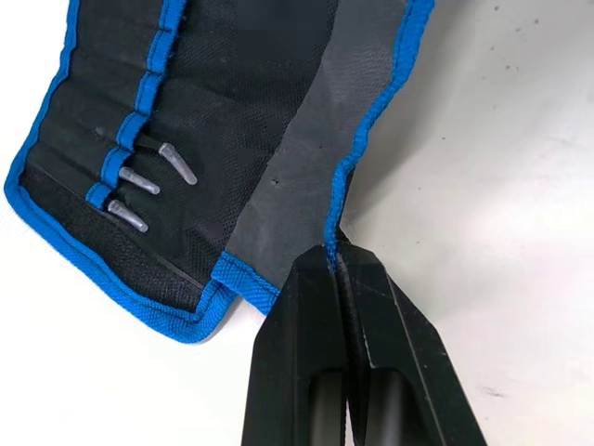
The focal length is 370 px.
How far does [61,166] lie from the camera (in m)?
0.184

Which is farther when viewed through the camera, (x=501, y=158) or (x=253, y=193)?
(x=253, y=193)

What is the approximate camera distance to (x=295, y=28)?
0.422 ft

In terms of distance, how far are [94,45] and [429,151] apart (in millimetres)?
180

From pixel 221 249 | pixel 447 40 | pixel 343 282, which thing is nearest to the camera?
pixel 343 282

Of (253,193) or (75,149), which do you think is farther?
(75,149)

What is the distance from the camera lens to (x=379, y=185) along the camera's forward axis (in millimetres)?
103

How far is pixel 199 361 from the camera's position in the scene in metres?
0.137

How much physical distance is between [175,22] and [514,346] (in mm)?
172

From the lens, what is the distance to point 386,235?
10.0 centimetres

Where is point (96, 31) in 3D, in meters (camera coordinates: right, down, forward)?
(-0.101, -0.097, 0.182)

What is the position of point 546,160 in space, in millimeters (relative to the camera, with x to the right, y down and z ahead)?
(61, -15, 88)

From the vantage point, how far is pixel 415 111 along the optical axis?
10.1 centimetres

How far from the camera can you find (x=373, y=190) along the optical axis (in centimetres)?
10.3

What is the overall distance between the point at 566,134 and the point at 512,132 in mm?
12

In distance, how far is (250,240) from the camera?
0.124 m

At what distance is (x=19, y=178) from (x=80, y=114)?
5.6cm

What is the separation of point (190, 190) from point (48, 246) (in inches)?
4.04

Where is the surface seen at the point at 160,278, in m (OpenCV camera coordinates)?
(-0.053, 0.022, 0.142)

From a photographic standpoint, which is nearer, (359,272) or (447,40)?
(359,272)

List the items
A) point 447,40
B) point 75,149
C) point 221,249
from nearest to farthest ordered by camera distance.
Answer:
point 447,40, point 221,249, point 75,149

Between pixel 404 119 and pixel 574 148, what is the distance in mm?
41

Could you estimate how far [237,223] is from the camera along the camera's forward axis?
0.130 meters
